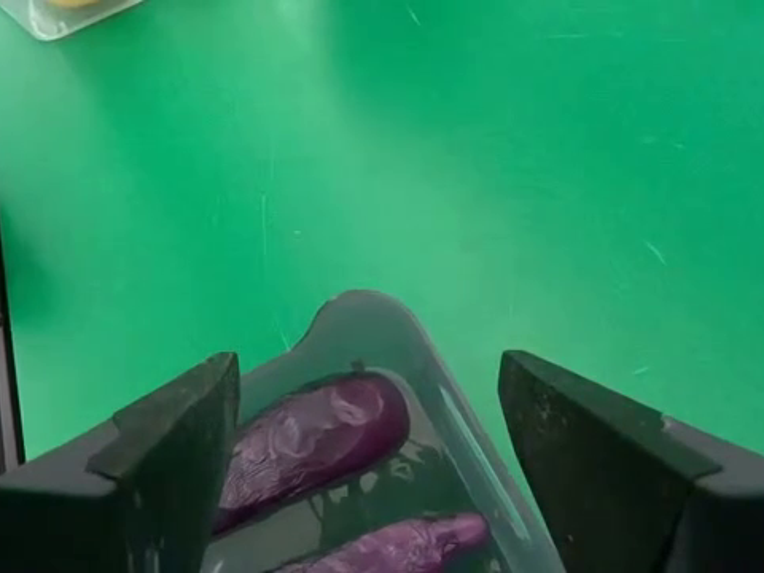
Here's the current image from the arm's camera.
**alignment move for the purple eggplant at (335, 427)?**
Left by 1.0 cm and down by 8.2 cm

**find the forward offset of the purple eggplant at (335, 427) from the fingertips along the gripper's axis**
Around 9.4 cm

